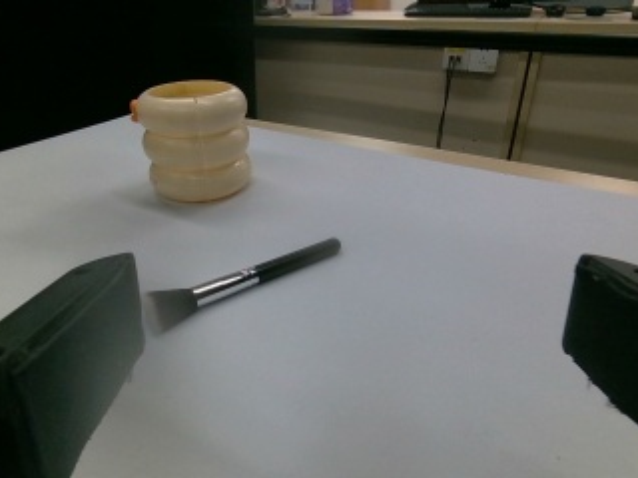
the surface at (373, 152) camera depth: 53.1 centimetres
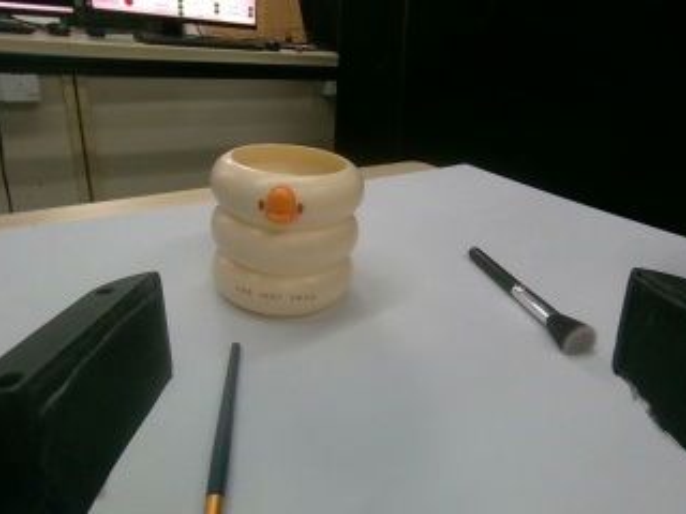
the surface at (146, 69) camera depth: 105.2 centimetres
